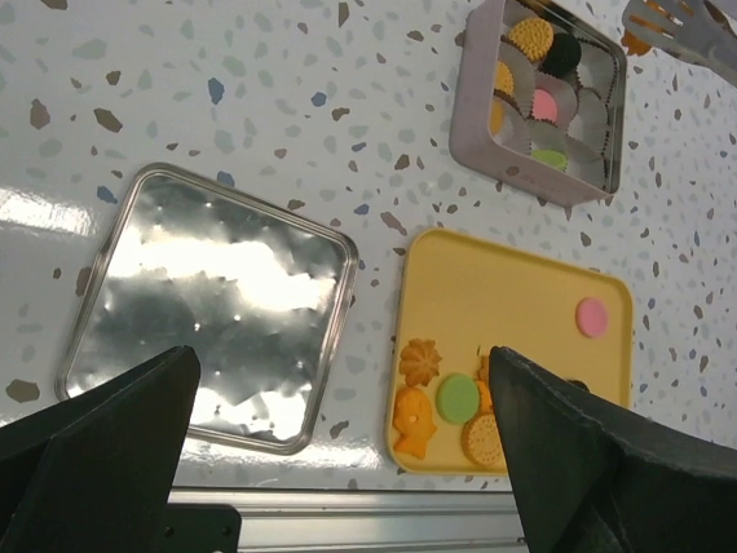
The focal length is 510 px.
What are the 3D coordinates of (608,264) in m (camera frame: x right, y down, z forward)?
(0.282, -0.014, 0.589)

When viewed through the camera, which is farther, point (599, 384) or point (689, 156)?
point (689, 156)

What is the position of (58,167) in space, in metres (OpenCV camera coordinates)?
(-0.215, -0.076, 0.346)

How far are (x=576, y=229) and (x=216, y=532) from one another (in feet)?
1.539

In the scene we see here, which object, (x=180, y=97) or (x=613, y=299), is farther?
(x=613, y=299)

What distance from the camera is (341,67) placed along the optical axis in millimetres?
454

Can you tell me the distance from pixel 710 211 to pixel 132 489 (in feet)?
2.636

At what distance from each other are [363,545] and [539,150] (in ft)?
1.341

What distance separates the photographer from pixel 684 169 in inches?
26.71

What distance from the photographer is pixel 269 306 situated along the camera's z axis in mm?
402

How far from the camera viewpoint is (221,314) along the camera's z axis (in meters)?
0.385

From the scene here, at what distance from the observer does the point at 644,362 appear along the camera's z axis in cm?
60.1

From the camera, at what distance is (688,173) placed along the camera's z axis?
0.681 metres

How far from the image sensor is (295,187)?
0.423 m

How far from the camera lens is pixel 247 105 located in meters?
0.411

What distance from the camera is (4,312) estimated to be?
324mm

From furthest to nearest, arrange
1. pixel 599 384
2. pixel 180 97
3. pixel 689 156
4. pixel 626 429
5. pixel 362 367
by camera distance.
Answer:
pixel 689 156
pixel 599 384
pixel 362 367
pixel 180 97
pixel 626 429

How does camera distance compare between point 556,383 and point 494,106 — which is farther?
point 494,106

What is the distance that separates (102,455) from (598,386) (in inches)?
22.08

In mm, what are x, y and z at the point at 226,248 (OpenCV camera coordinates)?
(-110, -22, 391)

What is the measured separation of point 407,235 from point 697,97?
543 millimetres

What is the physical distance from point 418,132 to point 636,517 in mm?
450

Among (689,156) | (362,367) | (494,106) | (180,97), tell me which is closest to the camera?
(180,97)
